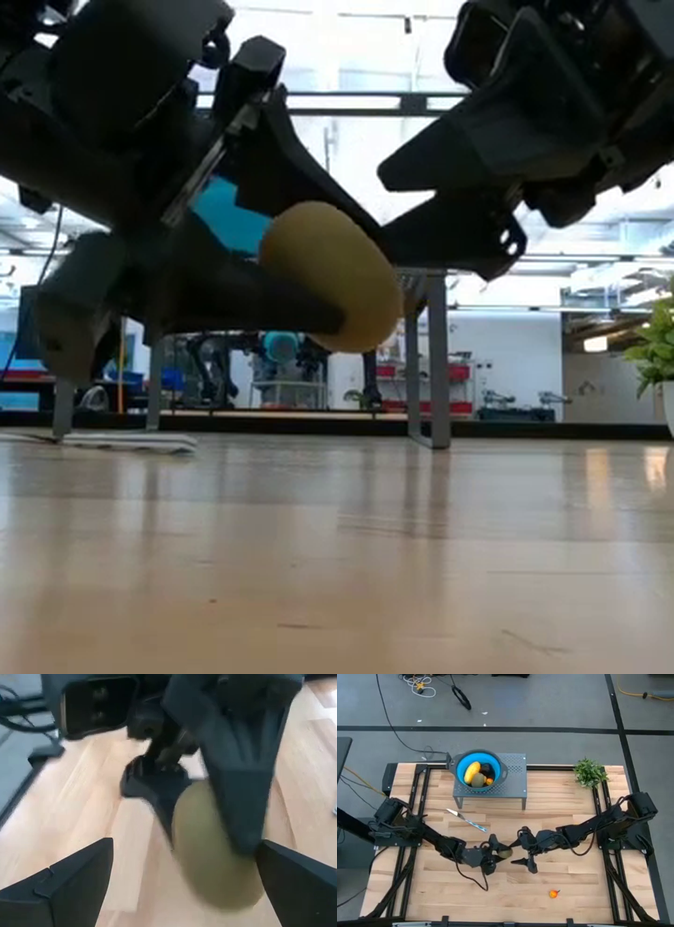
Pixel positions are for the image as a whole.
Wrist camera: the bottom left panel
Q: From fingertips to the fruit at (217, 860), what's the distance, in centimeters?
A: approximately 1.3 cm
